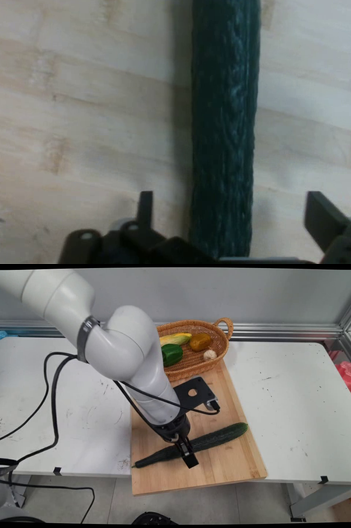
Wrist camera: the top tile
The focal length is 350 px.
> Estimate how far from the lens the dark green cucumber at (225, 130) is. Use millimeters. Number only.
189
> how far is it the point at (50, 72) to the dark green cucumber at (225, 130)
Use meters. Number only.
0.111
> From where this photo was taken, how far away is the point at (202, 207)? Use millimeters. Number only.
192
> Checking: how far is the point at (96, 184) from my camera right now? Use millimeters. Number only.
216
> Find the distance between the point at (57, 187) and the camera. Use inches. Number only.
8.4
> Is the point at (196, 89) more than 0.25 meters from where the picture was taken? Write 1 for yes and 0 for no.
0
